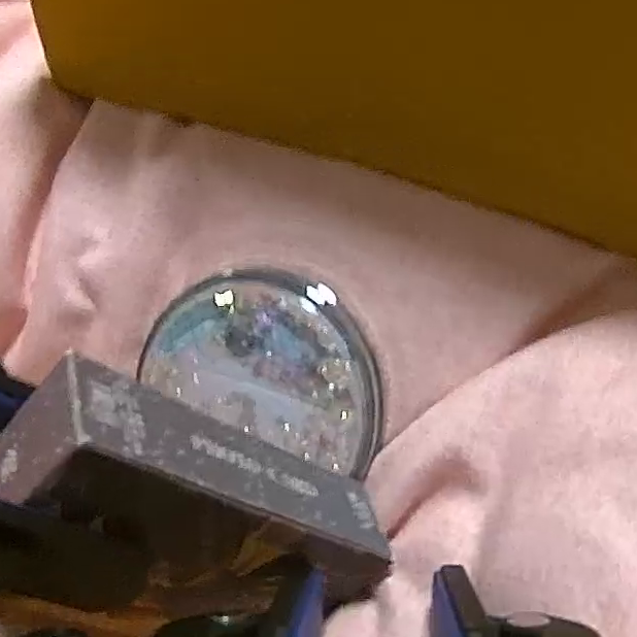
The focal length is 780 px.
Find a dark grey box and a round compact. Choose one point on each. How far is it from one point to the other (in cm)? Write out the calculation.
Dark grey box: pixel (103, 448), depth: about 11.6 cm
Round compact: pixel (264, 351), depth: about 18.8 cm
Gap across the image: about 2.5 cm
Depth gap = 18.8 - 11.6 = 7.2 cm
Total distance = sqrt(gap across the image^2 + depth gap^2) = sqrt(2.5^2 + 7.2^2) = 7.6 cm
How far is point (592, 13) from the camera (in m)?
0.136
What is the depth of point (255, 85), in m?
0.191
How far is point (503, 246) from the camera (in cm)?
19.0
